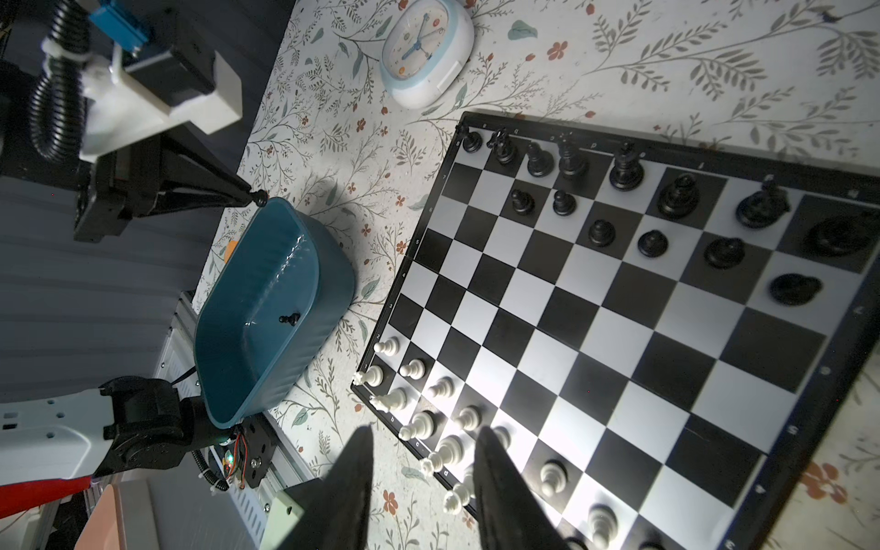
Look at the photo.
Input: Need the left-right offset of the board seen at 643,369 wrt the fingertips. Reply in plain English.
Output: Maybe 14 cm right.
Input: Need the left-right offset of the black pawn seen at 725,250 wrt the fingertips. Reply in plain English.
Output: Maybe 17 cm right.
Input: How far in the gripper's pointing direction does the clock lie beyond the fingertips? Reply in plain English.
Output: 32 cm from the fingertips.
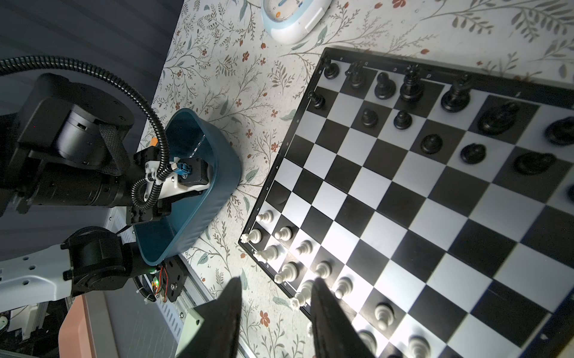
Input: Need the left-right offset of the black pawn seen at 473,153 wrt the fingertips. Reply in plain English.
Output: Maybe 16 cm right.
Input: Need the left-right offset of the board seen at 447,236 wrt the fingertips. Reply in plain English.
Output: Maybe 15 cm right.
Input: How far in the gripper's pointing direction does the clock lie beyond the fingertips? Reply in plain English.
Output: 26 cm from the fingertips.
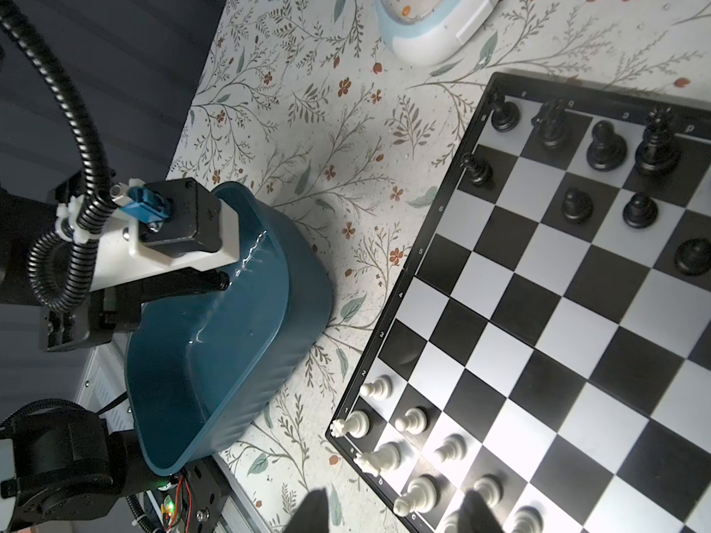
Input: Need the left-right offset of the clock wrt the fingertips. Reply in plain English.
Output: Maybe 3 cm right.
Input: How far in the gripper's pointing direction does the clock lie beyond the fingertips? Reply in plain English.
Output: 26 cm from the fingertips.
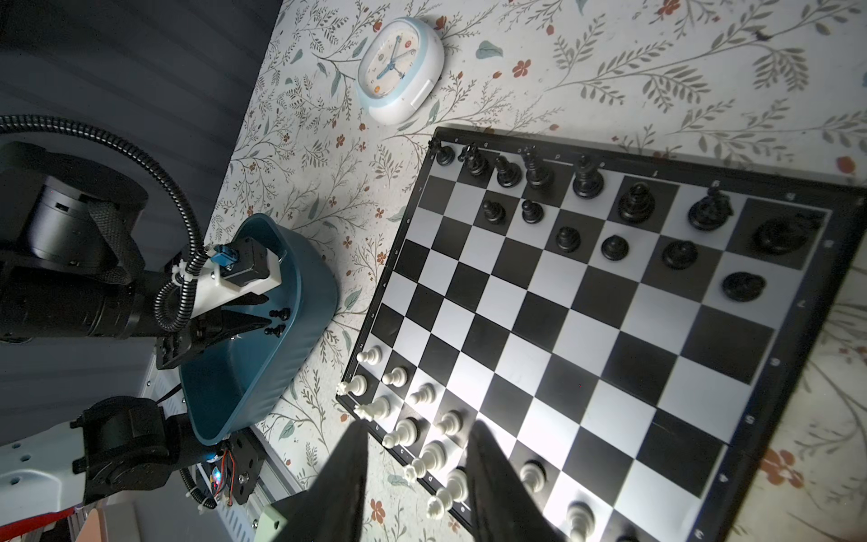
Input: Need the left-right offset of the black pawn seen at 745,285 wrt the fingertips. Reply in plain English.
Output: Maybe 18 cm right.
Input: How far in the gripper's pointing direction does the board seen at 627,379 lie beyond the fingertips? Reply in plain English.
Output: 8 cm from the fingertips.
